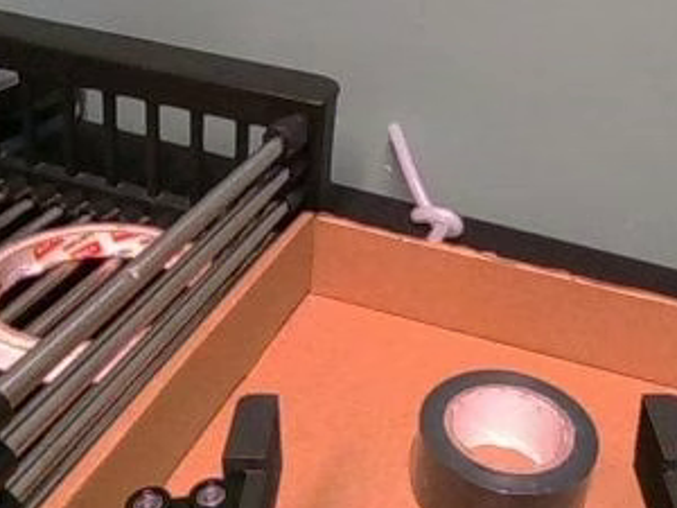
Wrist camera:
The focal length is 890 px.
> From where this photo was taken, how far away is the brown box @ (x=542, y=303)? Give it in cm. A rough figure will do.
36 cm.
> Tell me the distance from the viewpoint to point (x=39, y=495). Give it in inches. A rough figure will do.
10 in.
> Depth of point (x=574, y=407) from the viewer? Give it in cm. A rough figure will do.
30 cm.
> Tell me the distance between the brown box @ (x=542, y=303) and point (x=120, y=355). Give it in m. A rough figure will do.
0.17 m.
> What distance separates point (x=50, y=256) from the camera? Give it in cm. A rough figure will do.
38 cm.
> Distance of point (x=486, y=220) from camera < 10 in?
No.
